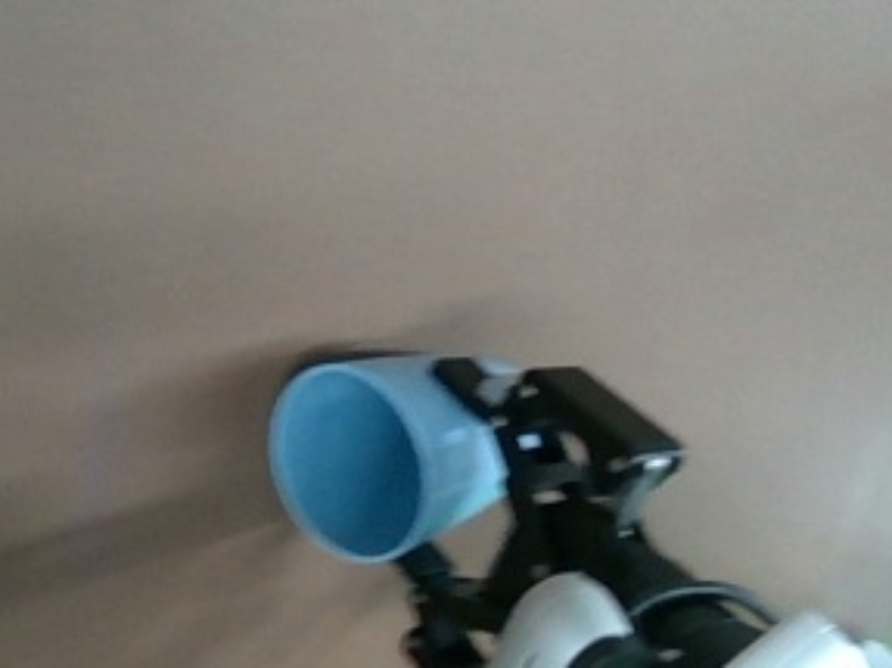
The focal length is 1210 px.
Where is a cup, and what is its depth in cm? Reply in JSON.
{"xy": [377, 458], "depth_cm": 49.0}
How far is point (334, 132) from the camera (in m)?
0.45
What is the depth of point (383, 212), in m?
0.49
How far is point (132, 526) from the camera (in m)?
0.47
